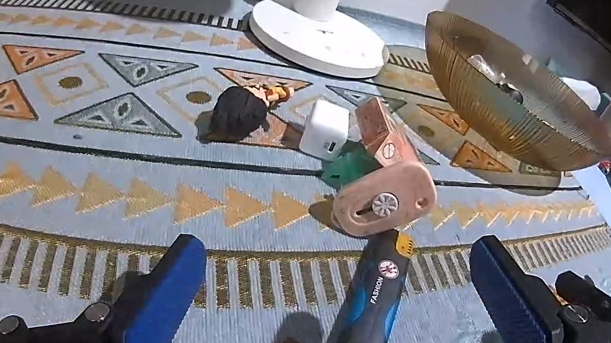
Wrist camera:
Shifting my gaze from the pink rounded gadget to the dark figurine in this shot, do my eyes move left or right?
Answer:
Left.
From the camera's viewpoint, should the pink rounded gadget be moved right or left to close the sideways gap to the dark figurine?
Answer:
Left.
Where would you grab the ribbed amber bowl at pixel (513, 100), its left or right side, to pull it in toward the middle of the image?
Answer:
Left.
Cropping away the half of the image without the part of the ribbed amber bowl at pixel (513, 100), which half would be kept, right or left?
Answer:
Right.
